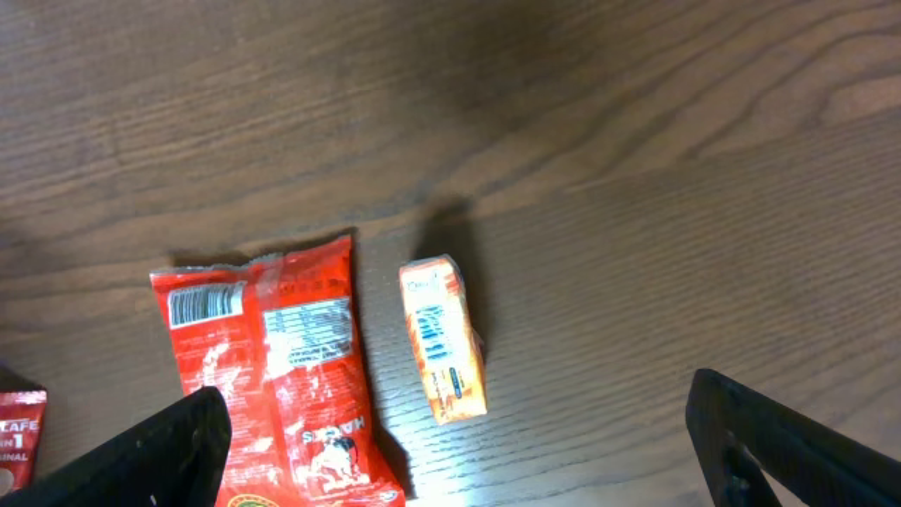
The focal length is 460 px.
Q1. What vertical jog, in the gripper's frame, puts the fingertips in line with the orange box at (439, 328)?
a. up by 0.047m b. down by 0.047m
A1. b. down by 0.047m

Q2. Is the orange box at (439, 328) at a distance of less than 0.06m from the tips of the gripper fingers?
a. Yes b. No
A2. b. No

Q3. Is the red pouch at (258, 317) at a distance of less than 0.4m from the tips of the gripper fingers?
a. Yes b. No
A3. a. Yes

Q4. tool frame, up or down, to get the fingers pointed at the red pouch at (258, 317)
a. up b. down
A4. b. down

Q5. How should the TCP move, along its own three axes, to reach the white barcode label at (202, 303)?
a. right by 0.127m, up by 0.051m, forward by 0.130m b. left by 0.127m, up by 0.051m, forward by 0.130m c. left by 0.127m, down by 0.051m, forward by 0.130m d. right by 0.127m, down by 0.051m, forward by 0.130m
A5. c. left by 0.127m, down by 0.051m, forward by 0.130m

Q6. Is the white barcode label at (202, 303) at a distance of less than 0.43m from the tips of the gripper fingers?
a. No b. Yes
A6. b. Yes

